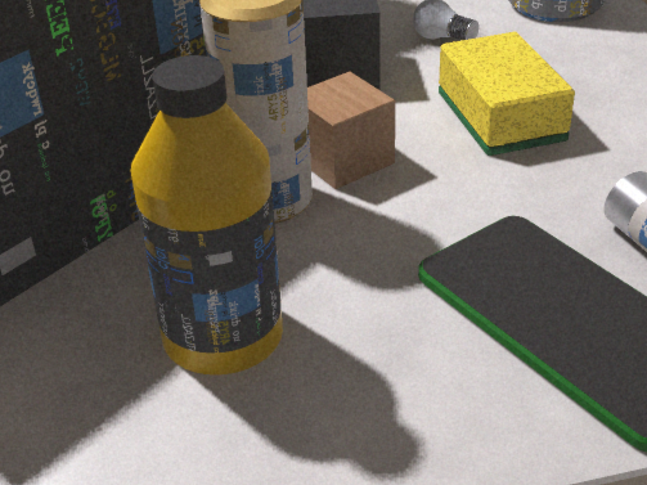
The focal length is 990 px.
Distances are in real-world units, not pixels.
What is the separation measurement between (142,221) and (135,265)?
11.1cm

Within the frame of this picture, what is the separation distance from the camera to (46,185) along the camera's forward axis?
51.7 centimetres

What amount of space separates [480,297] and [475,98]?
0.541ft

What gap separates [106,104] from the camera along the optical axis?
1.729 feet

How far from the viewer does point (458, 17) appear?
726 millimetres

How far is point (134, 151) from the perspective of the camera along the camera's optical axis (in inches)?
21.91

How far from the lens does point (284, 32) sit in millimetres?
502

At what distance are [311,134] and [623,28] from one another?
29.3 centimetres

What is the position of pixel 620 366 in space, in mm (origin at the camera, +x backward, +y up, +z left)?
(-466, -58, -139)

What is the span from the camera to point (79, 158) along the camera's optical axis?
52.7 centimetres

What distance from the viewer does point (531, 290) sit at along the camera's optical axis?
0.51 m

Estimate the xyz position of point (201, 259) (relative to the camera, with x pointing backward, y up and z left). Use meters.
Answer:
(-0.436, -0.007, 0.054)

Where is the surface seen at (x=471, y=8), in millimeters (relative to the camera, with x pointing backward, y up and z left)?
(-787, 184, -116)

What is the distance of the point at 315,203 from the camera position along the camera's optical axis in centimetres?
58.9

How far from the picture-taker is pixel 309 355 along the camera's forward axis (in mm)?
489
